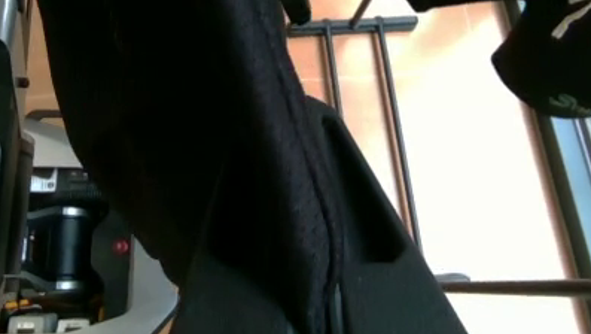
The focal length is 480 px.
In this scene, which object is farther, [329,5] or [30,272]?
[329,5]

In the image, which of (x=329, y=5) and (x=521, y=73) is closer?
(x=521, y=73)

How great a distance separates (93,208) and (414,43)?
1.032 m

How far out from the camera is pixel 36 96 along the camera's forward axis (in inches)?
46.27

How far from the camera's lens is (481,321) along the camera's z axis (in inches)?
52.63

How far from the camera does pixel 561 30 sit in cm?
66.3

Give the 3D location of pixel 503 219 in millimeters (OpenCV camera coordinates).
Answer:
(570, 144, 1387)

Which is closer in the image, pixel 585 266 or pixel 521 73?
pixel 521 73

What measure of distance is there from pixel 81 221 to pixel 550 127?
1.281 metres

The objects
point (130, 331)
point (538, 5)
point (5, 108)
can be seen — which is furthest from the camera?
point (130, 331)

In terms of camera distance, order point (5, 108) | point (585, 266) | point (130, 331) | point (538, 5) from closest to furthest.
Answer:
point (5, 108)
point (538, 5)
point (130, 331)
point (585, 266)

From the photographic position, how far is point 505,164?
1.423m

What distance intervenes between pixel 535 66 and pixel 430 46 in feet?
2.436

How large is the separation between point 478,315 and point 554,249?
28.4cm

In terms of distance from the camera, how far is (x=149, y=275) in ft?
3.165

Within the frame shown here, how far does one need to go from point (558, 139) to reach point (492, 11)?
1.431 ft

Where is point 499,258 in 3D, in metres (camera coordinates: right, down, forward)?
(0.547, 0.246, 1.366)

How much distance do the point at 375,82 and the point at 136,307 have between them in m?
0.914

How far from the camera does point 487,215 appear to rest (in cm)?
138.4

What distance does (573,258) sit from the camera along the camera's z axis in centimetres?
140.6

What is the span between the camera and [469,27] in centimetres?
150.9

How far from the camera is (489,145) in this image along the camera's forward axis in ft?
4.685

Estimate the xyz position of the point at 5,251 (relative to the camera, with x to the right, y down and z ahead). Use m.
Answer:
(-0.252, 0.074, 0.404)
